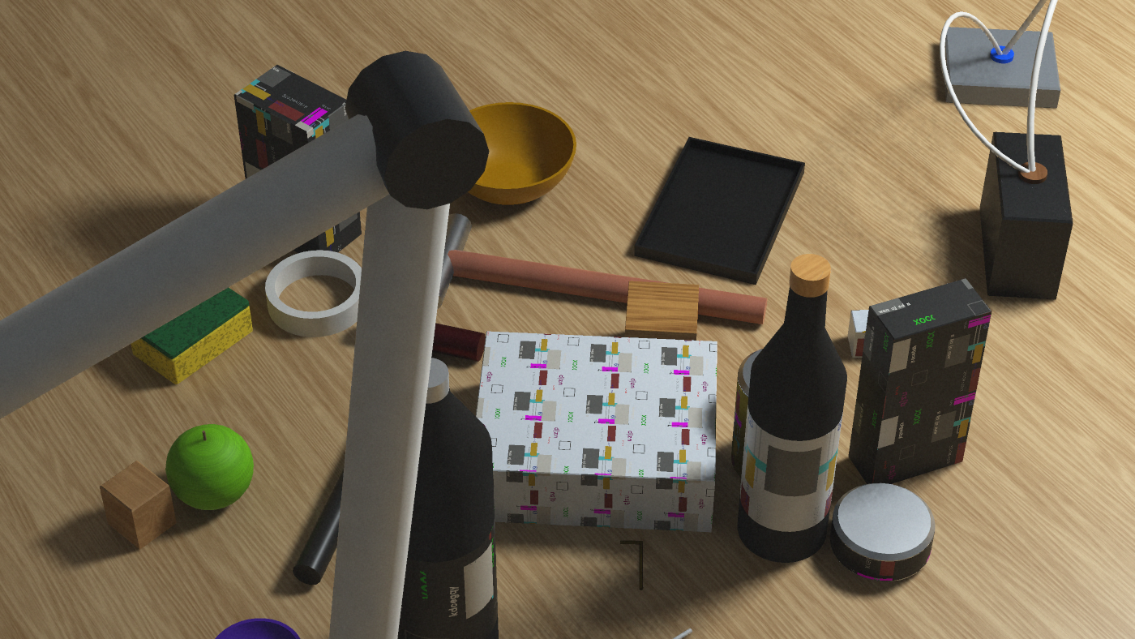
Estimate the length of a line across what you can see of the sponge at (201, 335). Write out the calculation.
Physical span ≈ 10.4 cm
Edges: (149, 366), (249, 308)
Apparent span = √((249 - 149)² + (366 - 308)²) = 116 px
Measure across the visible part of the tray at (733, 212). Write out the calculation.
Physical span ≈ 12.5 cm
Edges: (660, 195), (781, 224)
Apparent span = √((781 - 660)² + (224 - 195)²) = 124 px
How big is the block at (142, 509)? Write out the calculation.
Physical span ≈ 6.3 cm
Edges: (116, 474), (160, 534)
Apparent span = √((160 - 116)² + (534 - 474)²) = 74 px
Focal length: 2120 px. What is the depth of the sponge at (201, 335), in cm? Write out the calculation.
Distance from the camera = focal length × physical span / apparent span = 2120 × 10.4 / 116 = 190.1 cm
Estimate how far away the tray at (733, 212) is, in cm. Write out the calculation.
Distance from the camera = focal length × physical span / apparent span = 2120 × 12.5 / 124 = 213.7 cm
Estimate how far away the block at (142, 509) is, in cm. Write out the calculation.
Distance from the camera = focal length × physical span / apparent span = 2120 × 6.3 / 74 = 180.5 cm
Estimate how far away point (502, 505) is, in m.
1.788
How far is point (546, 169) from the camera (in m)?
2.128
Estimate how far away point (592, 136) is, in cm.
217.9
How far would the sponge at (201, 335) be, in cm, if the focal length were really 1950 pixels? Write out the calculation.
Distance from the camera = focal length × physical span / apparent span = 1950 × 10.4 / 116 = 174.8 cm
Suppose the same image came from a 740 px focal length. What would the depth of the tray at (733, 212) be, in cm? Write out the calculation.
Distance from the camera = focal length × physical span / apparent span = 740 × 12.5 / 124 = 74.6 cm
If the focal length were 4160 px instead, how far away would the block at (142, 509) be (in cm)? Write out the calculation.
Distance from the camera = focal length × physical span / apparent span = 4160 × 6.3 / 74 = 354.2 cm
